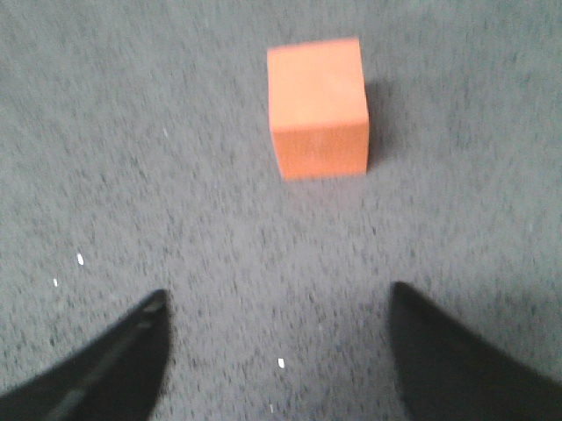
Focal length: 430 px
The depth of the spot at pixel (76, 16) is 16.8in.
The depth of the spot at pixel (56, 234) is 12.4in.
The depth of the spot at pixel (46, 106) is 14.8in.
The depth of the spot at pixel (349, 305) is 10.2in.
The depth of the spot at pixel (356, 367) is 9.6in.
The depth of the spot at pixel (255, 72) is 14.3in.
